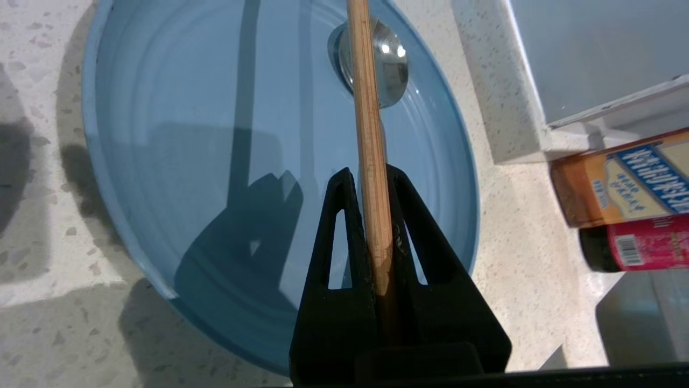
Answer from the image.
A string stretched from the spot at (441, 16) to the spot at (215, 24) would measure 0.22 m.
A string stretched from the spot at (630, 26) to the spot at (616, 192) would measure 0.16 m.
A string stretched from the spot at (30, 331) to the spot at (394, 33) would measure 0.21 m.
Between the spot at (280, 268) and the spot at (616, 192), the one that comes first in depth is the spot at (280, 268).
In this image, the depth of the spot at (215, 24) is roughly 0.15 m.
